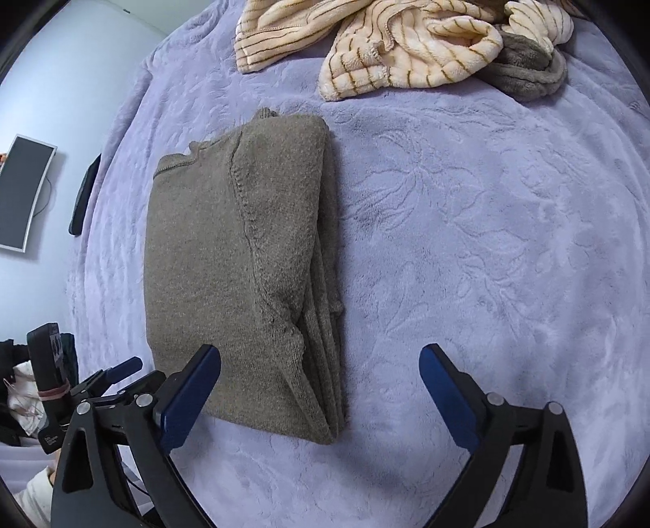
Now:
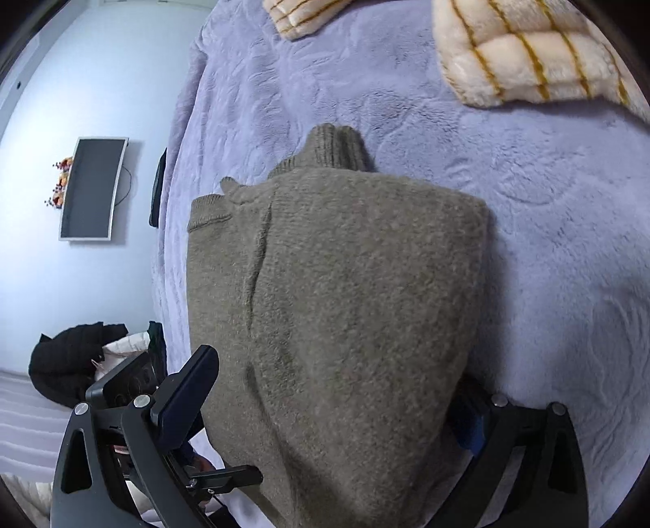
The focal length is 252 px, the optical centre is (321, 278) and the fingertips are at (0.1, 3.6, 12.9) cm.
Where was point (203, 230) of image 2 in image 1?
[175, 169]
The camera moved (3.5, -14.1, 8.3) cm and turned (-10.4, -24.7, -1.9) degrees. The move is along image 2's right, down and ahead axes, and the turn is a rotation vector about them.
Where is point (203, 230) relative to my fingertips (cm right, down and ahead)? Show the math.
Match in image 1: (175, 169)
Lens distortion: too large to triangulate
Depth ~ 16.6 cm
Right of the camera ~ -8.6 cm
Down from the camera ~ -3.5 cm
From the fingertips = (right, down, depth) - fingertips = (-8.6, -3.5, 16.6) - (0.1, 3.6, 12.9) = (-8.7, -7.1, 3.7) cm
Between the fingers? no
